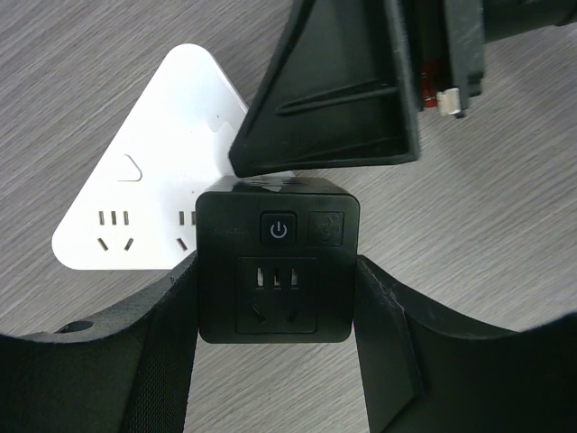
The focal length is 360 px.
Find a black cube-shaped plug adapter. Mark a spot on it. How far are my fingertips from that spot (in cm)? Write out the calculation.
Where the fingertips would meet: pixel (281, 261), depth ≈ 14.9 cm
Black cube-shaped plug adapter: pixel (277, 239), depth ≈ 12.4 cm
Ahead = object depth - fingertip depth = 12.4 - 14.9 = -2.5 cm
Right of the fingertips ≈ -0.1 cm
Down from the fingertips ≈ -1.1 cm
Distance = sqrt(ahead^2 + right^2 + down^2) = sqrt((-2.5)^2 + (-0.1)^2 + (-1.1)^2) = 2.7 cm
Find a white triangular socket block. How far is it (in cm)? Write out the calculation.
Position in the image: (129, 220)
Opposite edges: (106, 269), (226, 78)
Size in the image = sqrt((226 - 106)^2 + (269 - 78)^2) = 226 px
Actual size ≈ 11.8 cm
Distance from the camera = focal length * actual size / size in the image = 360 * 11.8 / 226 = 18.8 cm
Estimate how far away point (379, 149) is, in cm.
12.8
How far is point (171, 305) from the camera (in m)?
0.099
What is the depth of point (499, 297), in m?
0.223
